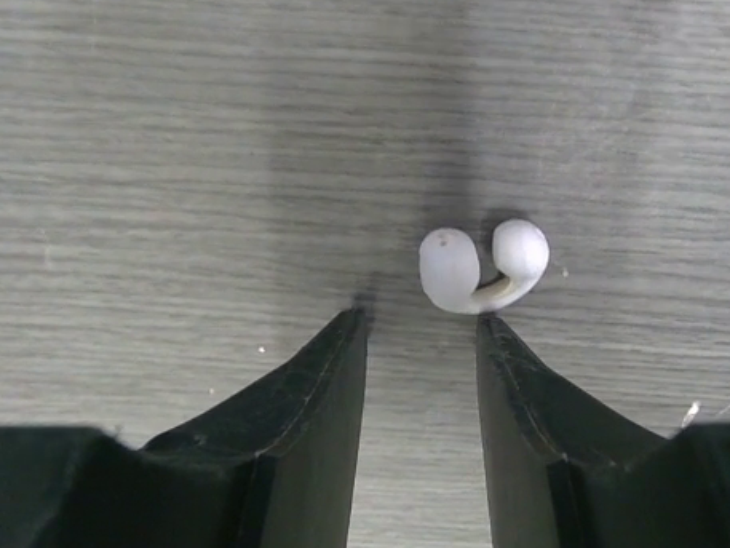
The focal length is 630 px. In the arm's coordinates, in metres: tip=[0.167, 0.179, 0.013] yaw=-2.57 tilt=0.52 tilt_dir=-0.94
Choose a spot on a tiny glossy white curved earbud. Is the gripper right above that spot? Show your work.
Tiny glossy white curved earbud: at (451, 269)
Going straight down, the gripper lands at: (419, 330)
Error right in the picture ≈ 0.007 m
Error up in the picture ≈ 0.019 m
Picture right, in the arm's axes = (cos(yaw), sin(yaw)) = (cos(-2.57), sin(-2.57)) = (-0.841, -0.541)
Picture up, in the arm's axes = (-sin(yaw), cos(yaw)) = (0.541, -0.841)
Move = error right × picture right + error up × picture up = 0.007 × (-0.841, -0.541) + 0.019 × (0.541, -0.841) = (0.004, -0.020) m
New position = tip + move = (0.167, 0.179) + (0.004, -0.020) = (0.171, 0.159) m
Distance to move = √(0.004² + (-0.020)²) = 0.02040 m
Lined up (within 0.02 m)? 0.02040 ≥ 0.02, so no
